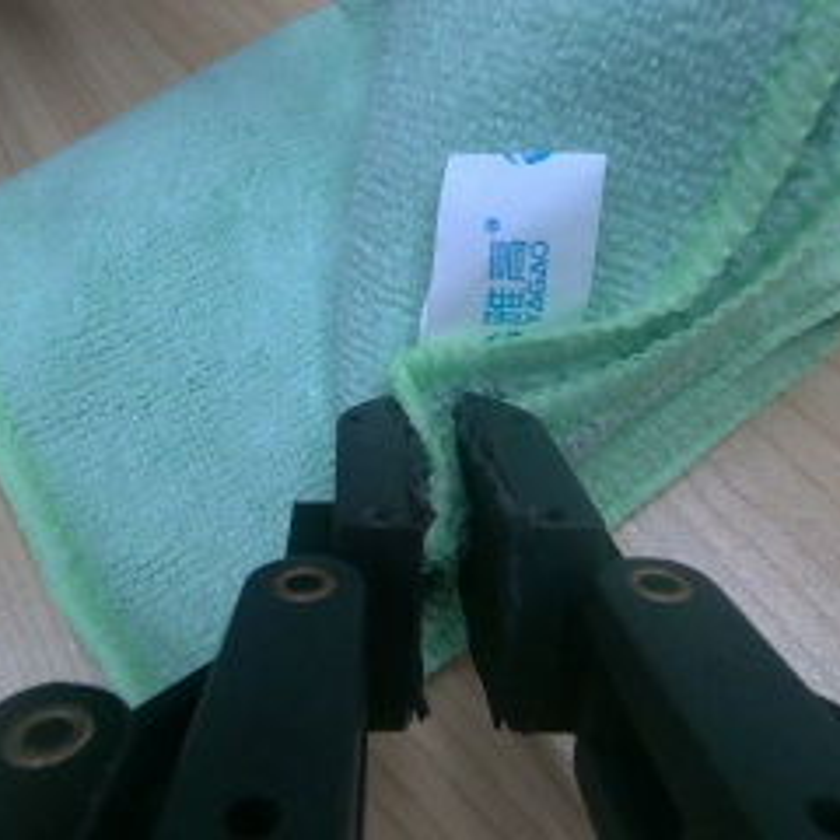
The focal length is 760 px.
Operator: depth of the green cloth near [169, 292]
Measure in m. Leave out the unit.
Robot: 0.137
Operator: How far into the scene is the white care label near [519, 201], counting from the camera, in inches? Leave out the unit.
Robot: 3.7
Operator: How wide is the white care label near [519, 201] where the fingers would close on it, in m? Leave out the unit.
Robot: 0.019
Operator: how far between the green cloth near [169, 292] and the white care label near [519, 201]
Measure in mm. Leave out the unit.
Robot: 70
